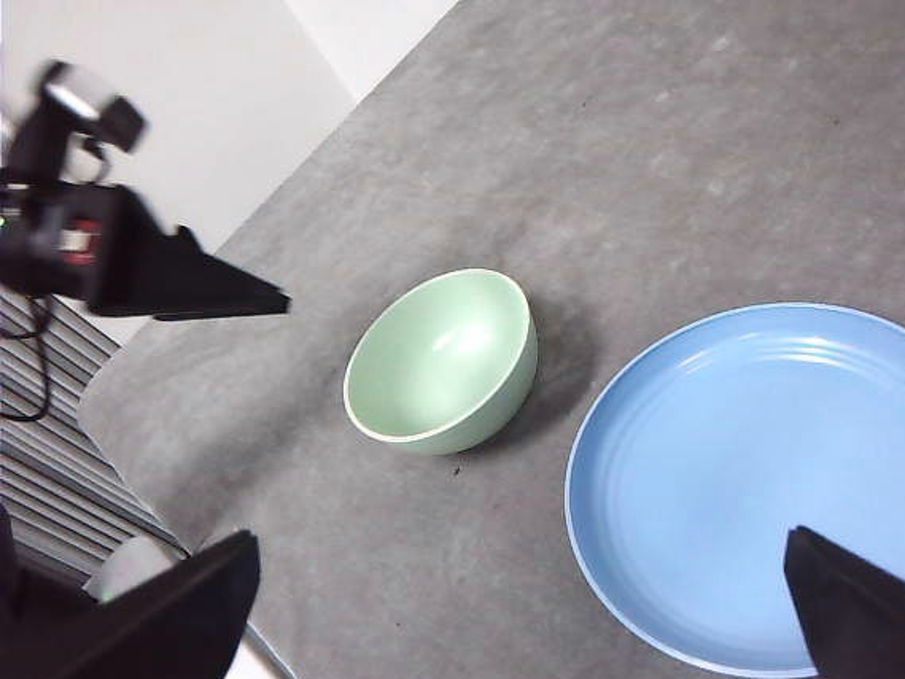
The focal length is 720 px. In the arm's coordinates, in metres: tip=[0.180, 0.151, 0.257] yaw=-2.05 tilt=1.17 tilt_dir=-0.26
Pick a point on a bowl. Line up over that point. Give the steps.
Bowl: at (439, 372)
Going straight down, the gripper lands: below the picture
Gap right in the picture ≈ -0.175 m
Gap up in the picture ≈ 0.292 m
Picture right, in the arm's axes = (cos(yaw), sin(yaw)) = (cos(-2.05), sin(-2.05)) = (-0.461, -0.887)
Picture up, in the arm's axes = (-sin(yaw), cos(yaw)) = (0.887, -0.461)
Move = gap right × picture right + gap up × picture up = -0.175 × (-0.461, -0.887) + 0.292 × (0.887, -0.461) = (0.340, 0.021) m
Goal = tip + move = (0.180, 0.151) + (0.340, 0.021) = (0.520, 0.172) m
Length of the move = √(0.340² + 0.021²) = 0.341 m
Lined up to begin with (within 0.02 m)? 0.341 ≥ 0.02, so no
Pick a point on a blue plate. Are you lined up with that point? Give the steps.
Blue plate: at (769, 420)
Going straight down, the gripper lands: below the picture
Gap right in the picture ≈ 0.033 m
Gap up in the picture ≈ 0.180 m
Picture right, in the arm's axes = (cos(yaw), sin(yaw)) = (cos(-2.05), sin(-2.05)) = (-0.461, -0.887)
Picture up, in the arm's axes = (-sin(yaw), cos(yaw)) = (0.887, -0.461)
Move = gap right × picture right + gap up × picture up = 0.033 × (-0.461, -0.887) + 0.180 × (0.887, -0.461) = (0.144, -0.112) m
Goal = tip + move = (0.180, 0.151) + (0.144, -0.112) = (0.324, 0.039) m
Length of the move = √(0.144² + (-0.112)²) = 0.182 m
Lined up (within 0.02 m)? 0.182 ≥ 0.02, so no
